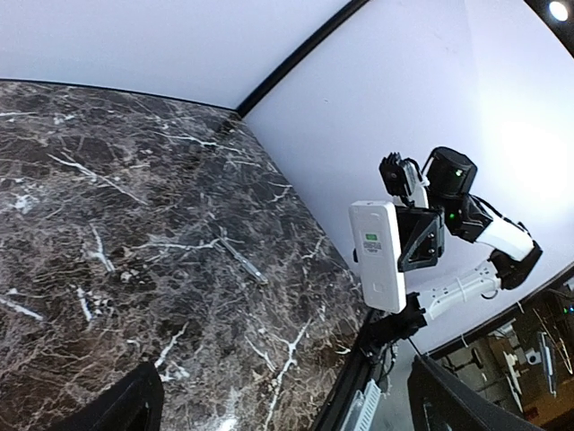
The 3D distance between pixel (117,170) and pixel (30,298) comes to 24.7 cm.
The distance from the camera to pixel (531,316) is 67.7 cm.
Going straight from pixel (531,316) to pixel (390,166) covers 79.2 cm.
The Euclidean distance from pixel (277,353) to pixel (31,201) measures 41.0 cm.
